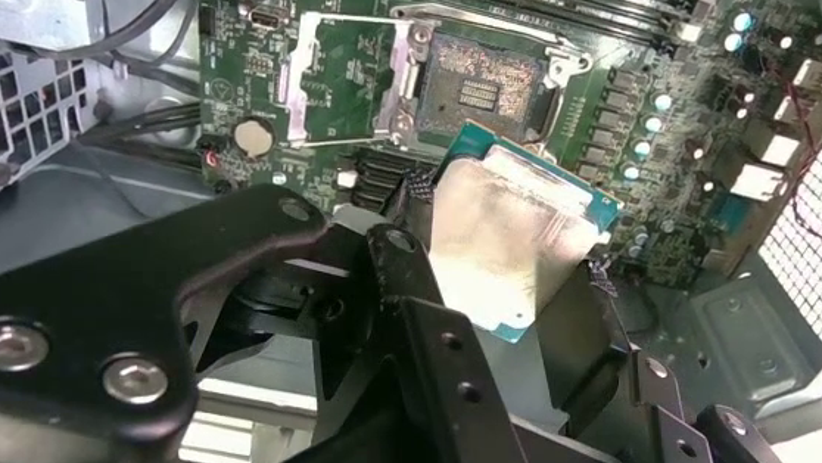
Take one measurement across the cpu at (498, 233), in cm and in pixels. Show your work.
Physical size ≈ 4.1 cm
Opposite edges: (433, 194), (567, 275)
Size in pixels = √((567 − 433)² + (275 − 194)²) = 157 px
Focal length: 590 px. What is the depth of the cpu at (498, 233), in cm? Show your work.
Distance from the camera = focal length × physical size / size in pixels = 590 × 4.1 / 157 = 15.4 cm
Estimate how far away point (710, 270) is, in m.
0.345
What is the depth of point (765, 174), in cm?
29.4
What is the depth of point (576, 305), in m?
0.143
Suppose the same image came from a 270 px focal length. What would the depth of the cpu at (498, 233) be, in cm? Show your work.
Distance from the camera = focal length × physical size / size in pixels = 270 × 4.1 / 157 = 7.1 cm
